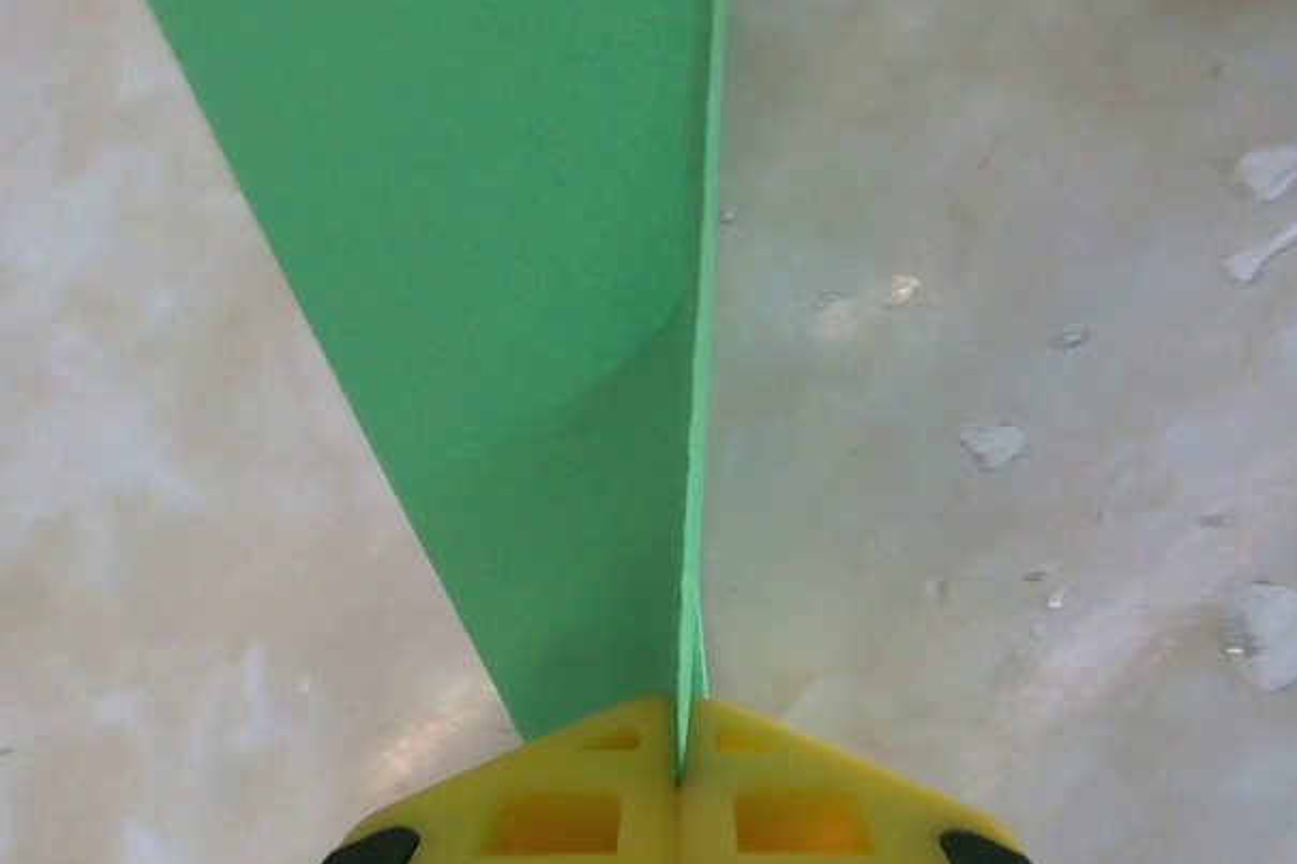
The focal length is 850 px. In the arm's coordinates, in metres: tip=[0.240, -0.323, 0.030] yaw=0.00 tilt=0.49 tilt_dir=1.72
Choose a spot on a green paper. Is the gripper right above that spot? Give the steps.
Green paper: pixel (459, 106)
Where the gripper would land: (687, 704)
Error right in the image ≈ -0.031 m
Error up in the image ≈ 0.078 m
Image right, in the arm's axes = (cos(yaw), sin(yaw)) = (cos(0.00), sin(0.00)) = (1.000, 0.000)
Image up, in the arm's axes = (-sin(yaw), cos(yaw)) = (0.000, 1.000)
Move = error right × image right + error up × image up = -0.031 × (1.000, 0.000) + 0.078 × (0.000, 1.000) = (-0.031, 0.078) m
New position = tip + move = (0.240, -0.323) + (-0.031, 0.078) = (0.209, -0.245) m
Distance to move = √((-0.031)² + 0.078²) = 0.084 m
Lined up (within 0.02 m)? 0.084 ≥ 0.02, so no
